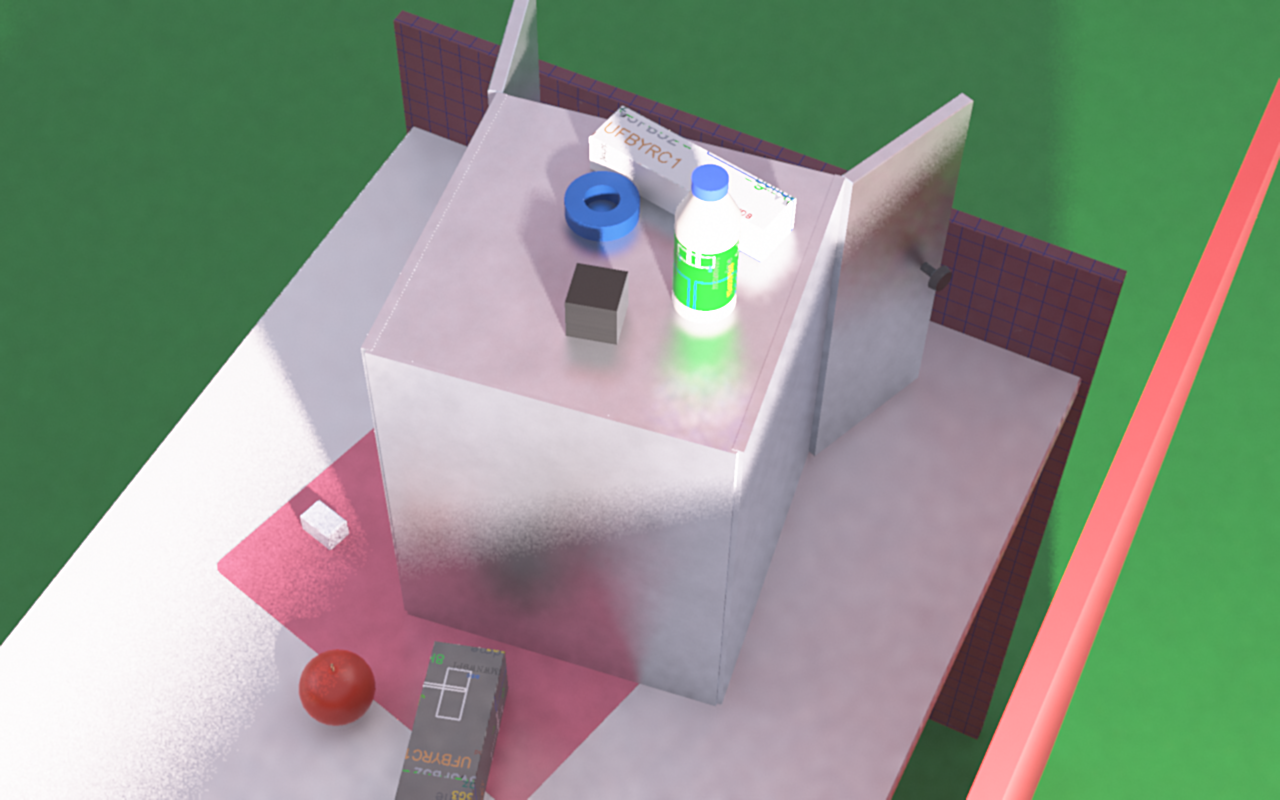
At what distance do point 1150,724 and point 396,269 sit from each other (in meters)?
1.338

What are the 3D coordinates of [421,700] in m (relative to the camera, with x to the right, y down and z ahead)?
(-0.203, 0.280, 1.843)

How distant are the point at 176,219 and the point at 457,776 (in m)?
1.878

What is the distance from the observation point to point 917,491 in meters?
2.081

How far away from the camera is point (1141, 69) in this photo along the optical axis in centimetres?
368.3

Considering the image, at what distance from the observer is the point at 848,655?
1962 mm

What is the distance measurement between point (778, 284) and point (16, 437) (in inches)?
72.56

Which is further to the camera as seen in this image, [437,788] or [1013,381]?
[1013,381]

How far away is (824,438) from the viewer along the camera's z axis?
6.856ft

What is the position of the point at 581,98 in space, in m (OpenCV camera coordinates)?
(-0.065, -0.337, 2.213)

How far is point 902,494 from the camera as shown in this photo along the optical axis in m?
2.078

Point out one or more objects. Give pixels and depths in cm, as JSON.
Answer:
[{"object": "block", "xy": [596, 303], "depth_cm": 162.2}]

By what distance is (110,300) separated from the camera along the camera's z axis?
10.913 ft

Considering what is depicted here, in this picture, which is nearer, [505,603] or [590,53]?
[505,603]

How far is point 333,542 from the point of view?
6.638 feet

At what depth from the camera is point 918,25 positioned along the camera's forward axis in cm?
374.9

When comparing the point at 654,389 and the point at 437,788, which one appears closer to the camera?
the point at 654,389

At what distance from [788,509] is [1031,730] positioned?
0.796m
